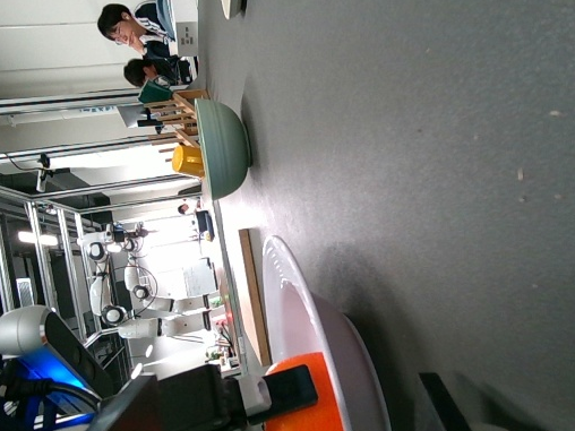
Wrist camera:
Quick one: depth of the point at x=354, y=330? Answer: 0.225 meters
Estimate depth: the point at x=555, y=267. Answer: 0.099 meters
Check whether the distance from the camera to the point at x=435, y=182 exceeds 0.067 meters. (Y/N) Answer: Y
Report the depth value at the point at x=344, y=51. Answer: 0.205 meters
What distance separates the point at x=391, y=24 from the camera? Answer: 0.158 meters
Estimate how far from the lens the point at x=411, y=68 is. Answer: 0.149 meters
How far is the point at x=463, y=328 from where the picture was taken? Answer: 0.141 meters
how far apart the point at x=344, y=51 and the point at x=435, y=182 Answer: 0.092 meters
